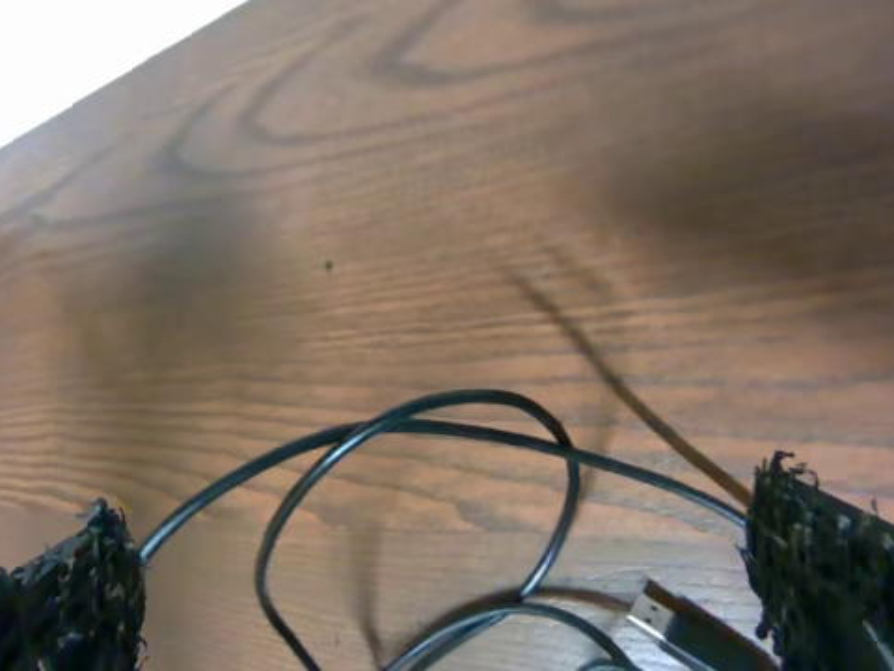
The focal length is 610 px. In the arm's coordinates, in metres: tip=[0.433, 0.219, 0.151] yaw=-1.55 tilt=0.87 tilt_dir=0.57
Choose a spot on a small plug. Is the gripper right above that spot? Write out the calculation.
Small plug: pixel (691, 625)
Spot straight below the gripper: (650, 526)
Gap right in the image ≈ 0.010 m
Gap up in the image ≈ -0.033 m
Image right, in the arm's axes = (cos(yaw), sin(yaw)) = (cos(-1.55), sin(-1.55)) = (0.021, -1.000)
Image up, in the arm's axes = (-sin(yaw), cos(yaw)) = (1.000, 0.021)
Move = gap right × image right + gap up × image up = 0.010 × (0.021, -1.000) + (-0.033) × (1.000, 0.021) = (-0.033, -0.011) m
Target = tip + move = (0.433, 0.219) + (-0.033, -0.011) = (0.400, 0.208) m
Distance to move = √((-0.033)² + (-0.011)²) = 0.035 m
Lined up (within 0.02 m)? 0.035 ≥ 0.02, so no
